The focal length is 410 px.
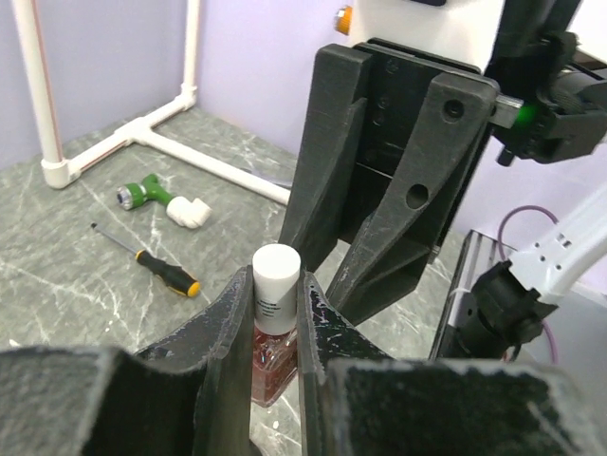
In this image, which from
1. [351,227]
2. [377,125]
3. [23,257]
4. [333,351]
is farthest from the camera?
[23,257]

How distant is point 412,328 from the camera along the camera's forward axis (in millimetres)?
593

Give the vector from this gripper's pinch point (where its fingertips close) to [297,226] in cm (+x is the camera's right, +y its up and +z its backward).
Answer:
(0.6, 1.9, -2.0)

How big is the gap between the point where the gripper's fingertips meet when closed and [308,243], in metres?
0.032

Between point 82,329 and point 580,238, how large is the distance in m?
0.570

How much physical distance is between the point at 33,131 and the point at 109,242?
0.255 metres

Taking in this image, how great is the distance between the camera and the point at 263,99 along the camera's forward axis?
2.838ft

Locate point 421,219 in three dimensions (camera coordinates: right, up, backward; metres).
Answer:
(0.051, 0.003, -0.179)

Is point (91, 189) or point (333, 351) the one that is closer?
point (333, 351)

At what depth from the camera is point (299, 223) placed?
0.169 m

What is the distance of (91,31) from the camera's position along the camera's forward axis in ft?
2.224

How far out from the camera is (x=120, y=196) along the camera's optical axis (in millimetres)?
617

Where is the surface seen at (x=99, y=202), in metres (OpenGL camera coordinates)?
(-0.320, 0.039, -0.634)

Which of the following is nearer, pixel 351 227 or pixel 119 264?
pixel 351 227

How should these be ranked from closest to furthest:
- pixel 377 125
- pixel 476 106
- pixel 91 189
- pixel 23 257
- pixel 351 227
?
pixel 476 106, pixel 377 125, pixel 351 227, pixel 23 257, pixel 91 189

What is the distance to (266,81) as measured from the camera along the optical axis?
2.761ft

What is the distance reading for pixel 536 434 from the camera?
0.031 meters

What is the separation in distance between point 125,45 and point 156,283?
48.1cm

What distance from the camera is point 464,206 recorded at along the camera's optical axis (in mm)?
801

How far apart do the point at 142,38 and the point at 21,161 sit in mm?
321

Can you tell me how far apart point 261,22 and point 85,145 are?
401mm

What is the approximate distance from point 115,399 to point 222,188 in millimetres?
712

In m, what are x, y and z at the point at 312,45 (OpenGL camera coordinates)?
(0.017, 0.340, -0.762)

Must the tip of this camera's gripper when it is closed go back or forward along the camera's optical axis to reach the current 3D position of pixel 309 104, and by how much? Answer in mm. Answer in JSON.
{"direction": "forward", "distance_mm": 22}

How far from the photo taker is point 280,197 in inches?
28.56

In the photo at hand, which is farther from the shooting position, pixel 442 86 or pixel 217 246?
pixel 217 246

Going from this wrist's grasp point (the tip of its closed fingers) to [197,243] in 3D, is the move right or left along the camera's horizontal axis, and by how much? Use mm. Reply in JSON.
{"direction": "left", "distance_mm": 152}
